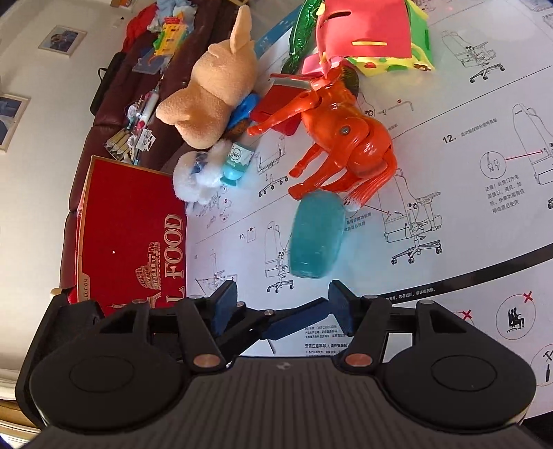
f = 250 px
Q1. Let me know the depth of the printed paper sheet located at (449, 193). Answer in centimeters. A rough figure will do. Leave out the unit.
A1. 16

Q2. Camera-to-small blue-capped bottle located at (238, 162) range? Answer in centimeters. A rough figure will do. Leave out the unit.
A2. 34

Q3. Which is the closer of the two, the dark sofa located at (128, 103) or the orange toy horse located at (342, 137)?
A3. orange toy horse

Q4. Camera distance of the red box marked FOOD located at (128, 238)? Answer in centimeters. A rough figure will do. Leave out the unit.
A4. 37

Q5. How far does the camera sit from the teal oval block located at (316, 236)? Answer in centimeters. A rough figure will do. Leave out the unit.
A5. 17

Q6. The white fluffy toy located at (196, 176): less than 20 centimetres from camera? Yes or no?
A6. No

Q7. Find the depth of pixel (69, 236). Answer in centimeters. A rough figure will do. Leave out the unit.
A7. 128

Q8. hey which is further back, pixel (321, 96) or the tan plush animal located at (210, 92)
A8. tan plush animal located at (210, 92)

